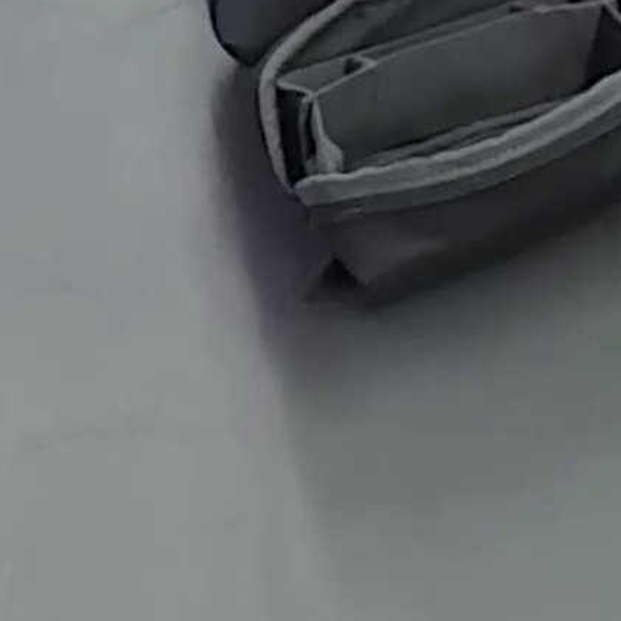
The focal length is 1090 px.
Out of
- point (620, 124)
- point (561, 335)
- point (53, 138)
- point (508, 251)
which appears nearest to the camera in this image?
point (620, 124)

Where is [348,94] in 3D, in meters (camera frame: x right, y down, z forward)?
(0.016, -0.091, 0.457)

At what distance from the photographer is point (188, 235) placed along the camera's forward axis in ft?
1.791

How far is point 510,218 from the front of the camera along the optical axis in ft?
1.389

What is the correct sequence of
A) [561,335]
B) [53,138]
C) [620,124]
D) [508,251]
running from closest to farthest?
[620,124], [508,251], [561,335], [53,138]

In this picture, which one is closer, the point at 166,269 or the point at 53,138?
the point at 166,269

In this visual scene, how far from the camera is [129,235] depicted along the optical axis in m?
0.558

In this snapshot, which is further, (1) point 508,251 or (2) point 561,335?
(2) point 561,335

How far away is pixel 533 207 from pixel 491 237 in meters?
0.021

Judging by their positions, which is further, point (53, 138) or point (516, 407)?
point (53, 138)

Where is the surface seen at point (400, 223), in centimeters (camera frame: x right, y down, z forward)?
(3.3, -3.2, 39.9)

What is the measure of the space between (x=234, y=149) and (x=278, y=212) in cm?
4.9

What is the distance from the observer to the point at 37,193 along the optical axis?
0.599 meters

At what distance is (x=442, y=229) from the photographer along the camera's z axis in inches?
16.01

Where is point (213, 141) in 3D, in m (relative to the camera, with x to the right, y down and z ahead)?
(-0.050, -0.088, 0.570)

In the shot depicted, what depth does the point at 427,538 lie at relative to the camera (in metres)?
0.535

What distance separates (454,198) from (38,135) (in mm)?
313

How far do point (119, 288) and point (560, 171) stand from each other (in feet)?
0.778

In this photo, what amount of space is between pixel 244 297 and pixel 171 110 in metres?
0.128

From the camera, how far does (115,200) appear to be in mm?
575

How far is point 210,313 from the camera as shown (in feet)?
1.725

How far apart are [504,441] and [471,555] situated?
5.7 centimetres

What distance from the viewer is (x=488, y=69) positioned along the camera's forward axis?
46.2 cm
